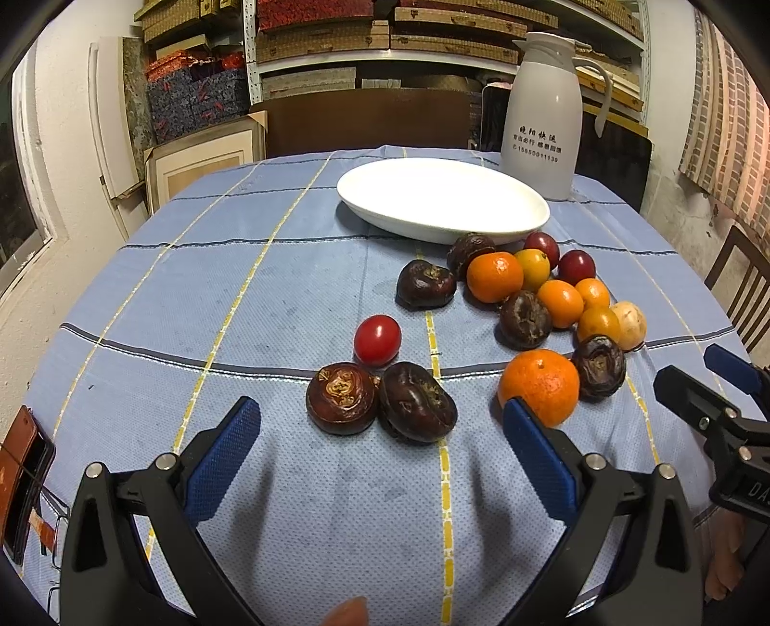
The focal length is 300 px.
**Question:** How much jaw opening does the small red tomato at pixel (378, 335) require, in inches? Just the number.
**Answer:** 1.1

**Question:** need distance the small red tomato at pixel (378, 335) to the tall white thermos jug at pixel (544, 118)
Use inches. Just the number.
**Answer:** 17.0

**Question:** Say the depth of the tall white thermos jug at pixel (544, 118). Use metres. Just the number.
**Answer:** 0.328

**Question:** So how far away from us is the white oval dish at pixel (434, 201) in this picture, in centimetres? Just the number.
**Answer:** 36.3

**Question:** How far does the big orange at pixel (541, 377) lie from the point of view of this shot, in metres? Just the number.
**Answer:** 0.131

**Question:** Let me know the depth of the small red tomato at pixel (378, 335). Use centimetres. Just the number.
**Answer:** 17.4

